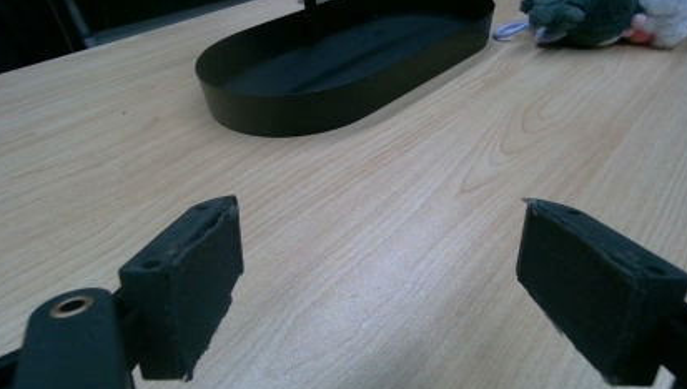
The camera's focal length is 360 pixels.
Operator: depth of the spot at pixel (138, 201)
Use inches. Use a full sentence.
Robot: Seen from the camera, the spot at pixel (138, 201) lies at a depth of 8 inches.
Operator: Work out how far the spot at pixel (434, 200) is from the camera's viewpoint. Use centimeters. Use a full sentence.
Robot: The spot at pixel (434, 200) is at a depth of 19 centimeters.
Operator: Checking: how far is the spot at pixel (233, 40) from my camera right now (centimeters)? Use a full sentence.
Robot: The spot at pixel (233, 40) lies at roughly 31 centimeters from the camera.
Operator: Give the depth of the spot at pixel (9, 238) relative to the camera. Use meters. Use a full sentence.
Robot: From the viewpoint of this photo, the spot at pixel (9, 238) is 0.19 meters away.
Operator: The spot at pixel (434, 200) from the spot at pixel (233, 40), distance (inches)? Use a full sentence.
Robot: The Euclidean distance from the spot at pixel (434, 200) to the spot at pixel (233, 40) measures 9 inches.
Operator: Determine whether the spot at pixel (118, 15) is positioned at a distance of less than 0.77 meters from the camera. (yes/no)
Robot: No
